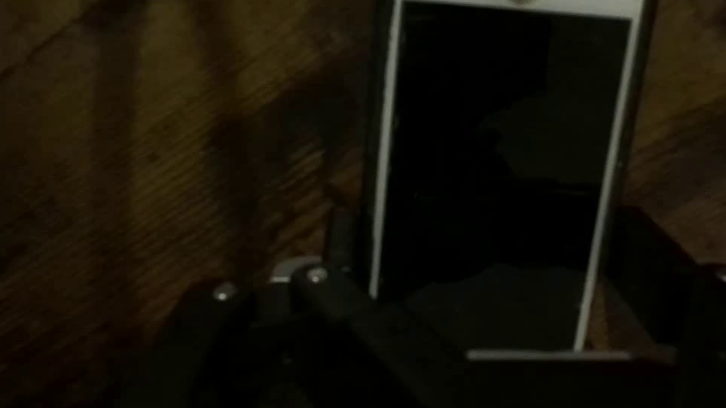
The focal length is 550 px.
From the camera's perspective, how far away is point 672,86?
15.1cm

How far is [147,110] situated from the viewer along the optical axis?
0.16 meters

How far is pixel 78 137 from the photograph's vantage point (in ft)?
0.53

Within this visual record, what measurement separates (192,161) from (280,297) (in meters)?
0.06

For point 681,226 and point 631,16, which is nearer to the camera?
point 631,16

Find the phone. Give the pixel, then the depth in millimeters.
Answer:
[507,135], 148 millimeters

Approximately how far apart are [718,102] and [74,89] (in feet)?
0.59

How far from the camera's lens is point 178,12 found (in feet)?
0.50

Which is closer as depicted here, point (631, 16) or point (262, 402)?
point (631, 16)

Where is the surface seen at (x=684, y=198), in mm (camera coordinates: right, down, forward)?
(94, -2, 158)

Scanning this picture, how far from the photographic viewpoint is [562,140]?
148mm

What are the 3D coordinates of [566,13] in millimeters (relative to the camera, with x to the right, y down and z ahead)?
(52, -49, 139)

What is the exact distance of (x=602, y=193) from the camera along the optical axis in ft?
0.50

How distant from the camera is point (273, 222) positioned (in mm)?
166

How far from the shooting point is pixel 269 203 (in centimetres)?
16.4

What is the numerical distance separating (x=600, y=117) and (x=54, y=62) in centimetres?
15.1

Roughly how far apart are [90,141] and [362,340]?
113 mm
